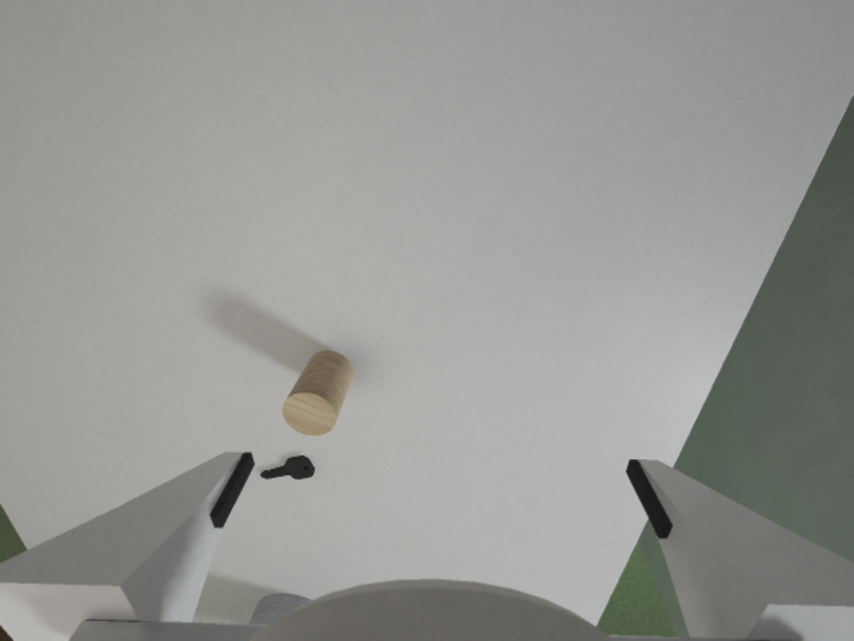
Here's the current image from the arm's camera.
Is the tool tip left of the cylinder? no
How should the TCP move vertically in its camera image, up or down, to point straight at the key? down
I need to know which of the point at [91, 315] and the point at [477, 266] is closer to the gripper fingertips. the point at [477, 266]
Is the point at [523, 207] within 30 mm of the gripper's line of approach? no
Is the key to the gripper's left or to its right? left
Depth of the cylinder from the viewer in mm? 228 mm
